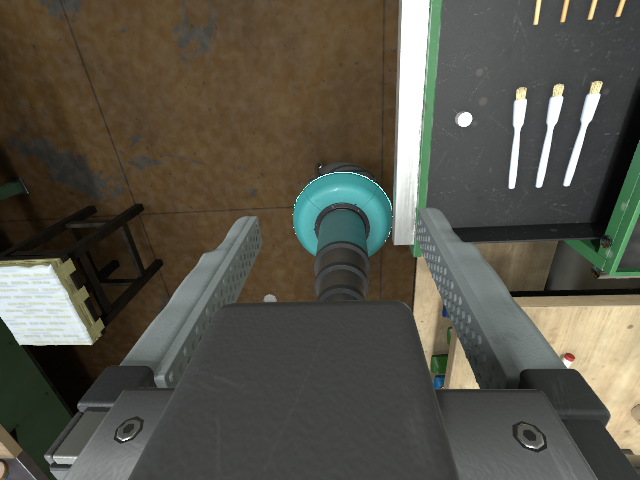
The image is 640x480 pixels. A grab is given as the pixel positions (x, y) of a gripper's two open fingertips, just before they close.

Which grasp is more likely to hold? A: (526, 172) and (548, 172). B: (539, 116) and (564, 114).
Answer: B

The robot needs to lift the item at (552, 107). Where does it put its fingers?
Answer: [[529, 140], [566, 137]]

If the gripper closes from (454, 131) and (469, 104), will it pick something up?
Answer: Yes

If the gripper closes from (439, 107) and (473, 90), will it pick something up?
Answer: No

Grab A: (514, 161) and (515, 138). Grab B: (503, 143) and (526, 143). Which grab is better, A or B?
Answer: B

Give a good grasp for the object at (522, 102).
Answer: [[504, 143], [526, 139]]

